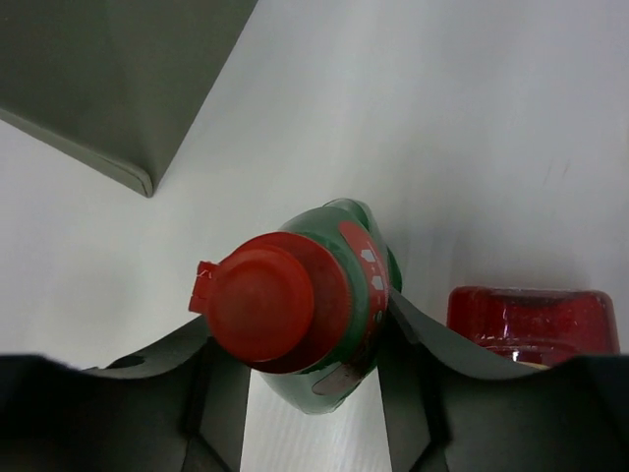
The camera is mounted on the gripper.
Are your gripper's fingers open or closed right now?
They are partly open, with one finger on each side of an upright bottle.
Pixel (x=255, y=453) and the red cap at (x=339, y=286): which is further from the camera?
Pixel (x=255, y=453)
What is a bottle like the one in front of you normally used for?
It is normally used for storing and dispensing a liquid.
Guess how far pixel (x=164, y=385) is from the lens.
Approximately 0.061 m
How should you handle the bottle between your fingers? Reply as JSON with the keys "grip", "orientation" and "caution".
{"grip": "gentle but firm, around the body", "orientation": "keep upright", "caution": "avoid squeezing hard, in case the contents leak out"}
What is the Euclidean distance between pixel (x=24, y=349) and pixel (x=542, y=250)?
Approximately 0.401 m
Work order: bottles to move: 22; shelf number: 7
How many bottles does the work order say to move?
22 bottles
